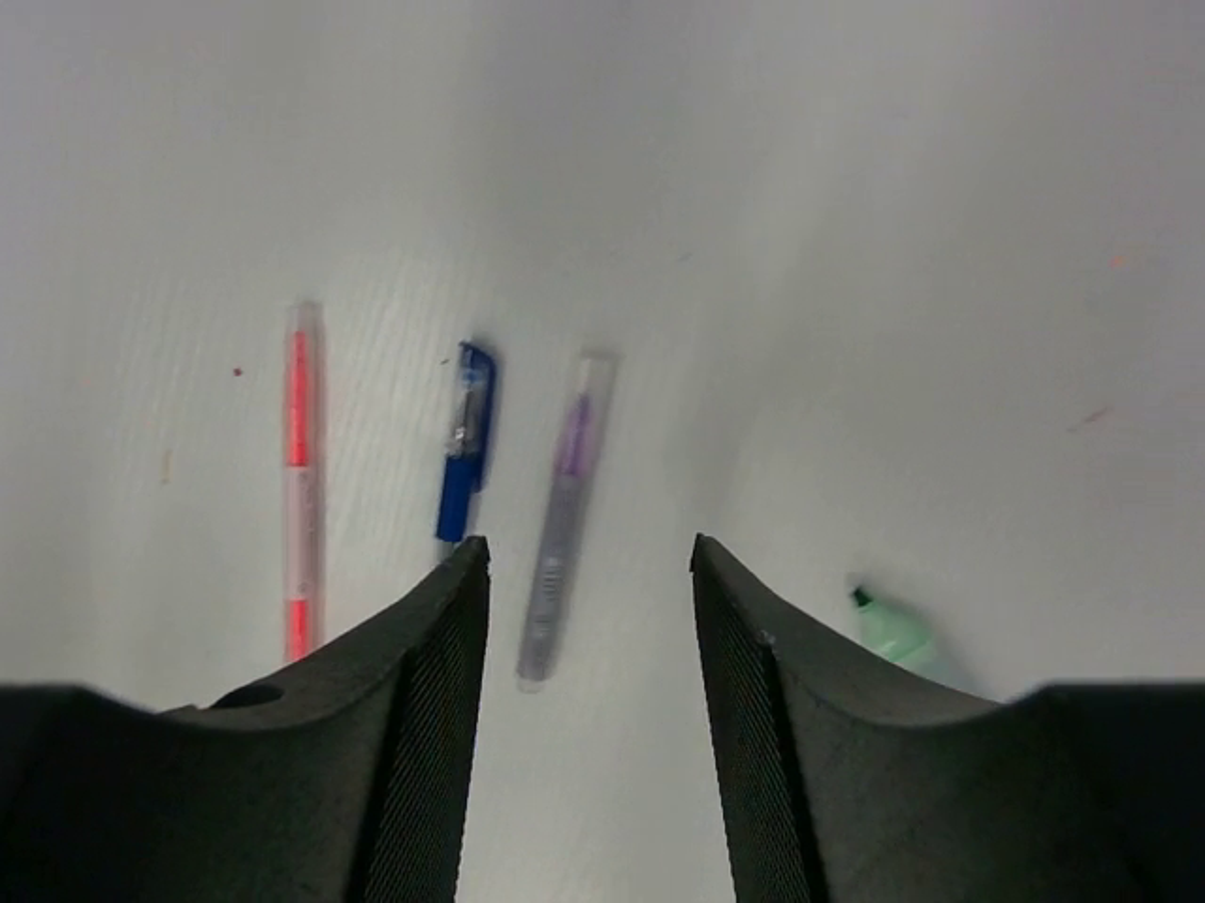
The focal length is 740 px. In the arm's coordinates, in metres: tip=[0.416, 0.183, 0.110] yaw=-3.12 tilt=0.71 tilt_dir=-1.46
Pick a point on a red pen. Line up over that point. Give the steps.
Red pen: pixel (304, 348)
Where the gripper would land: (613, 467)
Error right in the picture ≈ -0.104 m
Error up in the picture ≈ 0.039 m
Picture right, in the arm's axes = (cos(yaw), sin(yaw)) = (cos(-3.12), sin(-3.12)) = (-1.000, -0.022)
Picture up, in the arm's axes = (-sin(yaw), cos(yaw)) = (0.022, -1.000)
Move = error right * picture right + error up * picture up = -0.104 * (-1.000, -0.022) + 0.039 * (0.022, -1.000) = (0.105, -0.037) m
New position = tip + move = (0.416, 0.183) + (0.105, -0.037) = (0.521, 0.146) m
Length of the move = sqrt(0.105^2 + (-0.037)^2) = 0.111 m
Lined up before the move (within 0.02 m)? 0.111 >= 0.02, so no
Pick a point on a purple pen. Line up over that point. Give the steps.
Purple pen: pixel (578, 443)
Where the gripper would land: (613, 467)
Error right in the picture ≈ -0.011 m
Error up in the picture ≈ 0.008 m
Picture right, in the arm's axes = (cos(yaw), sin(yaw)) = (cos(-3.12), sin(-3.12)) = (-1.000, -0.022)
Picture up, in the arm's axes = (-sin(yaw), cos(yaw)) = (0.022, -1.000)
Move = error right * picture right + error up * picture up = -0.011 * (-1.000, -0.022) + 0.008 * (0.022, -1.000) = (0.011, -0.008) m
New position = tip + move = (0.416, 0.183) + (0.011, -0.008) = (0.427, 0.175) m
Length of the move = sqrt(0.011^2 + (-0.008)^2) = 0.014 m
Lined up before the move (within 0.02 m)? 0.014 < 0.02, so yes
